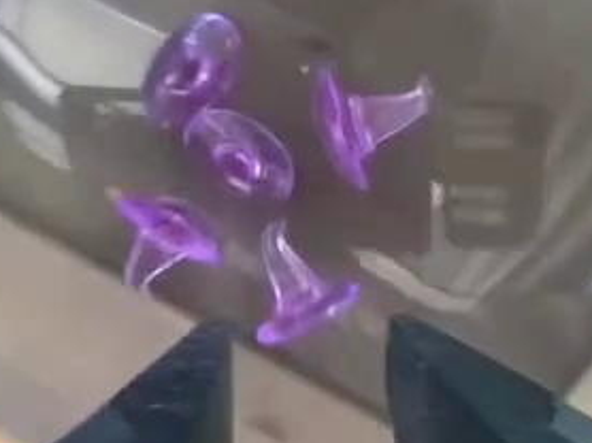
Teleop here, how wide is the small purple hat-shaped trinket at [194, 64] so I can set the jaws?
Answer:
1.6 centimetres
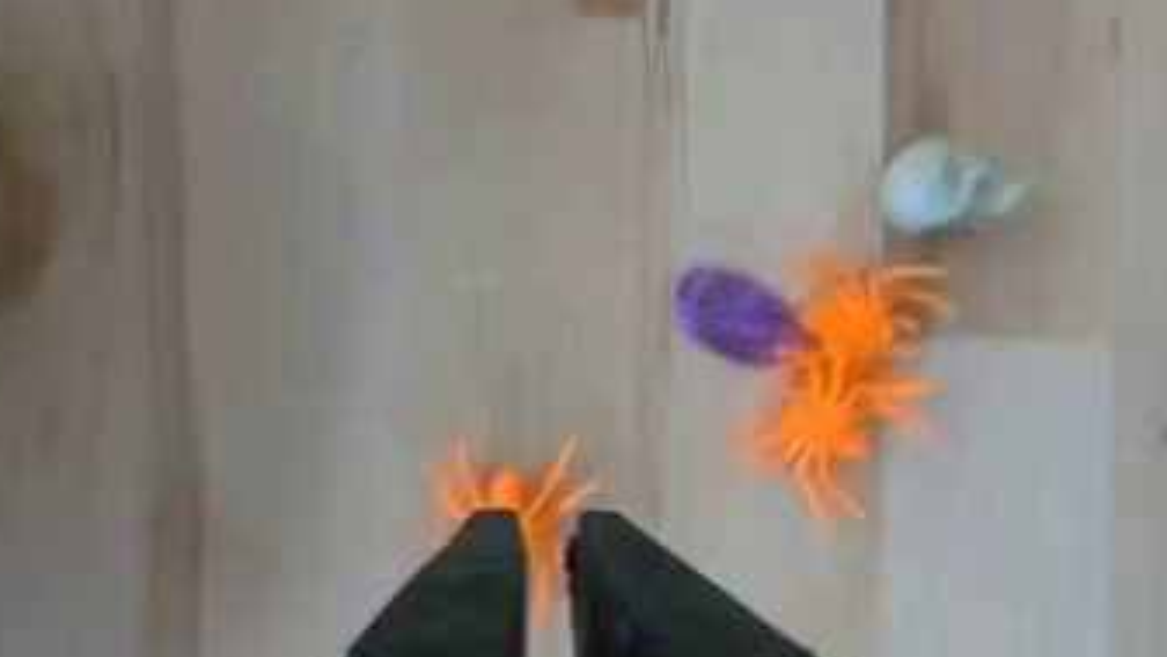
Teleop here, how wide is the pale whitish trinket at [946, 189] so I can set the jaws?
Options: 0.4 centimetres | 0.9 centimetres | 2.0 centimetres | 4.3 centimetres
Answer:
2.0 centimetres
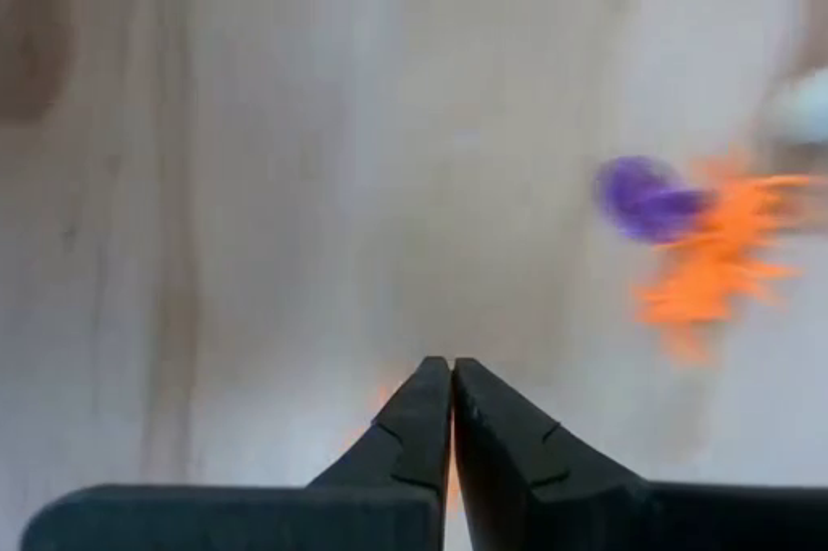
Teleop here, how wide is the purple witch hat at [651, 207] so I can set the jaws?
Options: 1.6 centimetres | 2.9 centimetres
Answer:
1.6 centimetres
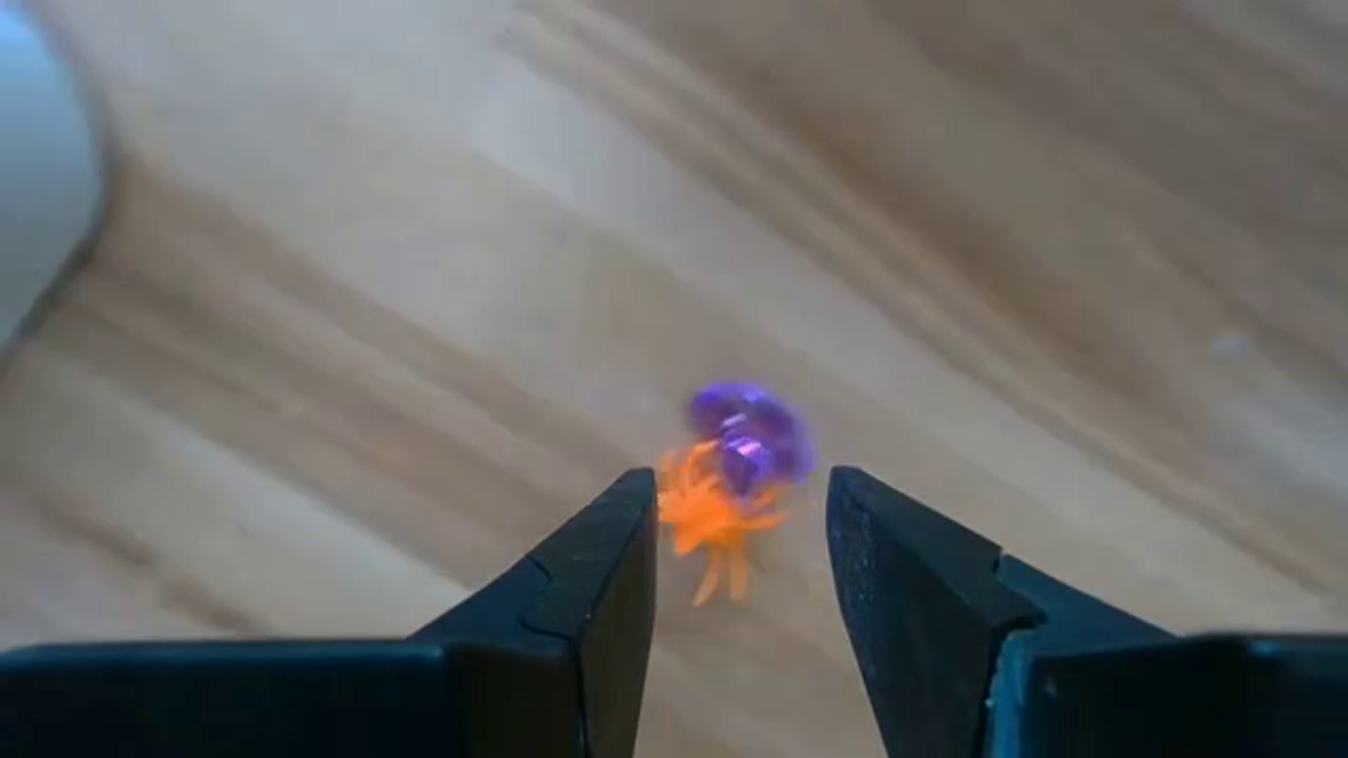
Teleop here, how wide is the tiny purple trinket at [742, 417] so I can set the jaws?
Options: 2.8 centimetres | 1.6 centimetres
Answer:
1.6 centimetres
